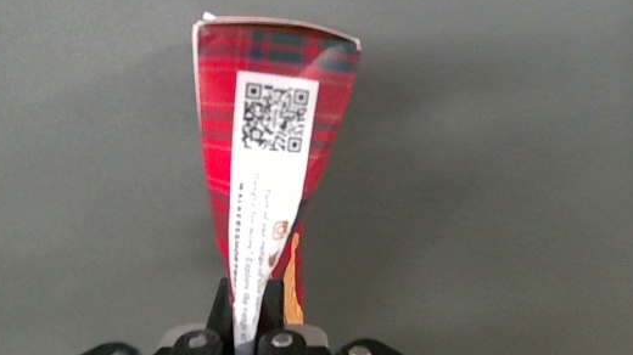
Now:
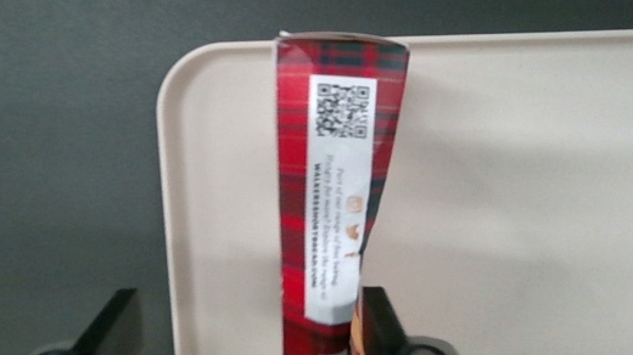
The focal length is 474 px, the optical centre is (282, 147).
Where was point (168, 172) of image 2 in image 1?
out of view
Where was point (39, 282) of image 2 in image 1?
[541, 133]
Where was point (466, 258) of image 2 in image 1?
out of view
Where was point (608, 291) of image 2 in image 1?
out of view
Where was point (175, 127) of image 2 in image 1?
out of view
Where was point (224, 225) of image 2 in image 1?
out of view
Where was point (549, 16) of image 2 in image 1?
out of view
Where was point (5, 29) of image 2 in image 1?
out of view
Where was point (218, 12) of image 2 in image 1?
out of view
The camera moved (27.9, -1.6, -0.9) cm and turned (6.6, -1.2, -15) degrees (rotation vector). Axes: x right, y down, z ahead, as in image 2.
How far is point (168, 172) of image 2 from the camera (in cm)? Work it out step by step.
In image 1: out of view, so can't triangulate
Depth ≈ 24.4 cm
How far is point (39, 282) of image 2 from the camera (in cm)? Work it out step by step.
In image 1: (541, 133)
Lens distortion: small
Corrected for the turn = (541, 133) rotated by (-6.6, 1.2, 15) degrees = (544, 258)
Shift in x = 544 - 39 = 505 px
Pixels from centre = 544 - 282 = 262 px
Depth = (focal length · move right - pixels from centre · move ahead) / shift = (474 · 27.9 - 262 · (-0.9)) / 505 = (13224.6 - (-235.8)) / 505 = 13460.4 / 505 = 26.7 cm
